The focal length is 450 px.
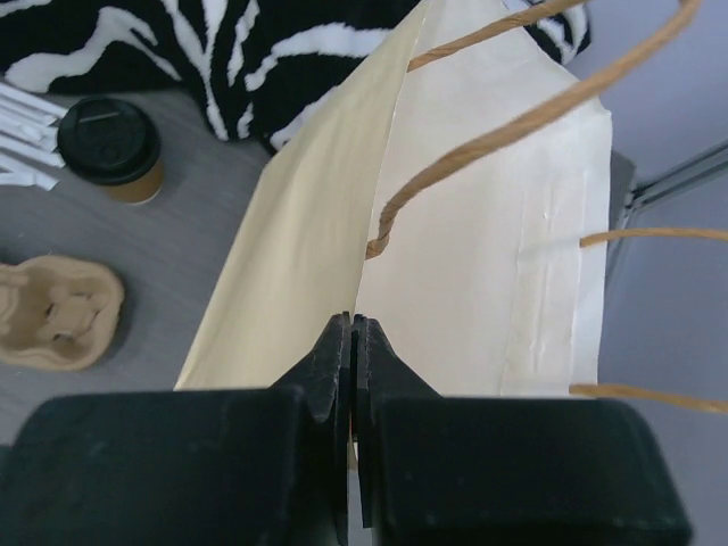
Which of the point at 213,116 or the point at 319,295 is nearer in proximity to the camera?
the point at 319,295

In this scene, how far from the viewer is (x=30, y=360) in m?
0.401

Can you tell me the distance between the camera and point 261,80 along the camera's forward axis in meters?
0.435

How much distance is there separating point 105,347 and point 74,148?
0.186 meters

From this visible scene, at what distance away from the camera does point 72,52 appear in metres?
0.479

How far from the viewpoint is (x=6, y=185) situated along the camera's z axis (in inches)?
18.65

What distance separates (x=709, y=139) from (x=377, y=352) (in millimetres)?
693

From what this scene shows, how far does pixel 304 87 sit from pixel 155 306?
278mm

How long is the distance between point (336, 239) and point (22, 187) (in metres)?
0.469

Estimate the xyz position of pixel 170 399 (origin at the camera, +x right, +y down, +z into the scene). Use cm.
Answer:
(-1.5, 1.0, 3.4)

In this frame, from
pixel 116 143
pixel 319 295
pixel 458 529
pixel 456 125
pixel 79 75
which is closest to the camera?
pixel 458 529

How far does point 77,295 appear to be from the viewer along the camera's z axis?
0.459m

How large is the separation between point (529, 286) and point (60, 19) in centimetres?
52.7

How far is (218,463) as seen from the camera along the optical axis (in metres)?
0.031

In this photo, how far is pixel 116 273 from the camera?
47.8 centimetres

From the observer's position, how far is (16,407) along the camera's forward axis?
42.9cm

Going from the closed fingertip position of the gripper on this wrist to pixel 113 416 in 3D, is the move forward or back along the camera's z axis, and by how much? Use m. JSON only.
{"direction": "back", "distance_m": 0.116}

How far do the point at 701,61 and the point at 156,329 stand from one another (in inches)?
27.14

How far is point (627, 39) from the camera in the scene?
534 millimetres

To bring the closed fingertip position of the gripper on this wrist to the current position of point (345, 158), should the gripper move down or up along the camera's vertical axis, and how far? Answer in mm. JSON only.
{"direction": "up", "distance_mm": 70}

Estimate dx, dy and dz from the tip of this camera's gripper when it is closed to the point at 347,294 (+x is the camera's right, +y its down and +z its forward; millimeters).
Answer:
(-4, -10, 9)

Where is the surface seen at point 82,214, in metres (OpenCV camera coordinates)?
(-0.311, -0.064, 0.485)

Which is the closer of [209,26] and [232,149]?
[209,26]

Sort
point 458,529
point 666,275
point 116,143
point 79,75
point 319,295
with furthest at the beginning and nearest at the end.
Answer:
point 666,275
point 79,75
point 116,143
point 319,295
point 458,529

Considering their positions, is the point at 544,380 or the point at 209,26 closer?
the point at 544,380

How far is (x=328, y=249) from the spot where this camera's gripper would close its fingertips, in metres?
0.052

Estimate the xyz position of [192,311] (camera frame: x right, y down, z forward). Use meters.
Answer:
(-0.189, 0.042, 0.486)
